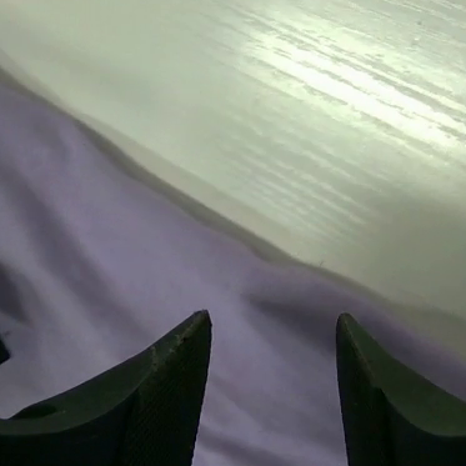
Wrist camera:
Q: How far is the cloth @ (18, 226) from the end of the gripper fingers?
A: about 129 millimetres
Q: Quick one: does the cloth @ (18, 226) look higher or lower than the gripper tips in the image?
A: higher
